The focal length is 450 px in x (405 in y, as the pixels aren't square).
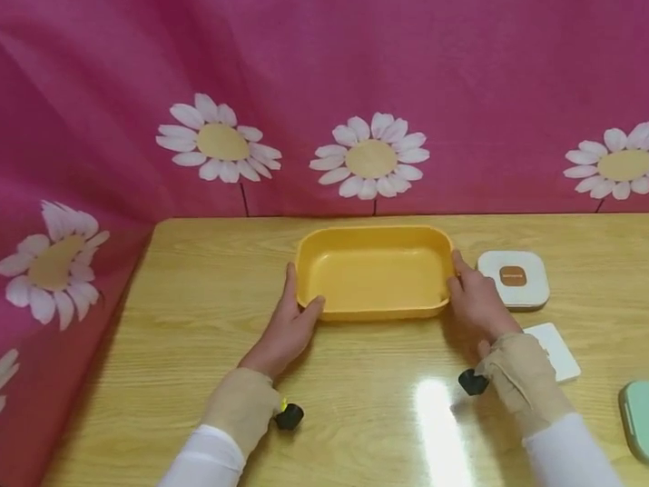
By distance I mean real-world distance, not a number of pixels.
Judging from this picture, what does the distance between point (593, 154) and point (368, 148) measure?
350 millimetres

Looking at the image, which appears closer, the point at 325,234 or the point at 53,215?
the point at 53,215

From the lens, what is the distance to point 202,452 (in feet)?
1.591

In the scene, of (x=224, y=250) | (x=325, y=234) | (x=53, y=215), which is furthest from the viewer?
(x=224, y=250)

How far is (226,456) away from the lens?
491mm

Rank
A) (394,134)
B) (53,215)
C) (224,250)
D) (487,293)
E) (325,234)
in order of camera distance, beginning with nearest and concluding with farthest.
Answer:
(53,215) < (487,293) < (394,134) < (325,234) < (224,250)

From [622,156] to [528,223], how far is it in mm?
200

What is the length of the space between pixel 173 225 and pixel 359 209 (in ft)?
1.084

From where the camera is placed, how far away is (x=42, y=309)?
1.625 ft

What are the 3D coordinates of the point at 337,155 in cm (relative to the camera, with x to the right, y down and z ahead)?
(1.9, -14.9, 69.0)

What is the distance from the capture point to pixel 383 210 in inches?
31.57

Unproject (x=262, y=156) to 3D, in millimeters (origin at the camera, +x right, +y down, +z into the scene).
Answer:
(-89, -142, 684)

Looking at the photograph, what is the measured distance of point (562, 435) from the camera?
0.426m

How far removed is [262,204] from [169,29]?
360mm

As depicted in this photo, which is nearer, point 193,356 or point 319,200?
point 193,356

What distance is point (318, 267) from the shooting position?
75.6 cm

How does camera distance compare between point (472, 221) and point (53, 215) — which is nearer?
point (53, 215)

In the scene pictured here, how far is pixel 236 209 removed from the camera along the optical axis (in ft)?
2.731

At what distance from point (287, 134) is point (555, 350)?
50.1 cm

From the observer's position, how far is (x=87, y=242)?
59.0 centimetres

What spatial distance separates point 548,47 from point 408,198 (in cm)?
34.1

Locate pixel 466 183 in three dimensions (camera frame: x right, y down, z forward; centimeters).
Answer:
(23.7, -11.2, 73.4)

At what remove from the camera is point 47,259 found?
0.546 meters
